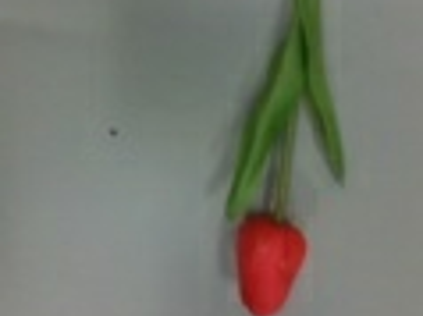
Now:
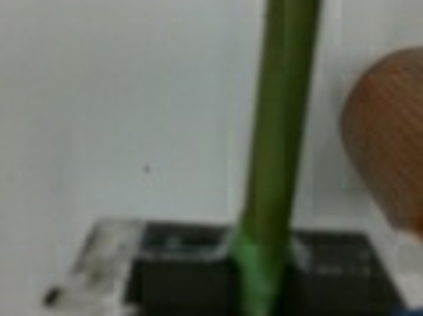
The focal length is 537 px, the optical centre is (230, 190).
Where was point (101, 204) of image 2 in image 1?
out of view
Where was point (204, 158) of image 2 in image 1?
out of view
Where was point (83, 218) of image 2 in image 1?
out of view
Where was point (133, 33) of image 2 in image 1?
out of view
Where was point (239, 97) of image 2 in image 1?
out of view
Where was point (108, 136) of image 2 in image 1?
out of view
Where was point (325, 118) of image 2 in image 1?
out of view
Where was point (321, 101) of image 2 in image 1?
out of view
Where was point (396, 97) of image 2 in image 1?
out of view
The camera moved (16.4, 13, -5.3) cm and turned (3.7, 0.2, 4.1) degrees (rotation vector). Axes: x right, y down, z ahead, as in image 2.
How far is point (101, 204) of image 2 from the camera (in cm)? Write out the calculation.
In image 1: out of view, so can't triangulate
Estimated depth ~ 36.3 cm
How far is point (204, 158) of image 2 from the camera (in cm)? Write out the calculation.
In image 1: out of view, so can't triangulate
Estimated depth ~ 35.1 cm
